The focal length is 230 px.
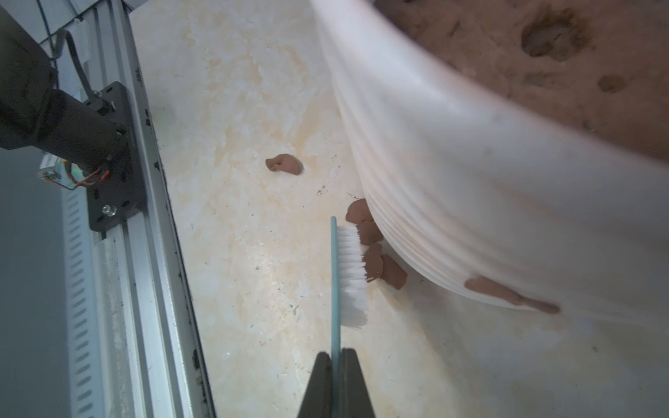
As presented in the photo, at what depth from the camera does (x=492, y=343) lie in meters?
0.17

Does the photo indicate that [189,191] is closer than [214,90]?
Yes

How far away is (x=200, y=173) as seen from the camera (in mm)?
267

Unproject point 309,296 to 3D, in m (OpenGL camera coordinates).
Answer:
(-0.018, -0.063, -0.202)

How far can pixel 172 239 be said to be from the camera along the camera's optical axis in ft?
0.85

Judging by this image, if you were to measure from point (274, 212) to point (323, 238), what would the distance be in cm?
5.8

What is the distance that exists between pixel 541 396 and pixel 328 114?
269mm

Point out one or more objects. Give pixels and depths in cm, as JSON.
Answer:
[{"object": "metal rail", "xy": [144, 253], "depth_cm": 25.5}, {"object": "teal brush", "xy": [351, 275], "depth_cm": 11.1}]

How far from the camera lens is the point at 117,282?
25.3 cm

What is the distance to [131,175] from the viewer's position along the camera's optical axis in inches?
10.80

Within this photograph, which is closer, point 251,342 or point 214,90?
point 251,342

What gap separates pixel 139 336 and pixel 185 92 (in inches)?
10.83

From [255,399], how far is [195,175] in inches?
8.65

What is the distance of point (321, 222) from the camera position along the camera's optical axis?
0.22 metres

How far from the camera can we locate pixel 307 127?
9.75 inches

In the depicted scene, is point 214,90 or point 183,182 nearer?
point 183,182

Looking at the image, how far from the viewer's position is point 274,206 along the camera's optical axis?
0.23 meters

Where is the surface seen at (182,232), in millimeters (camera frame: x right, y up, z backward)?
(-160, -14, -252)
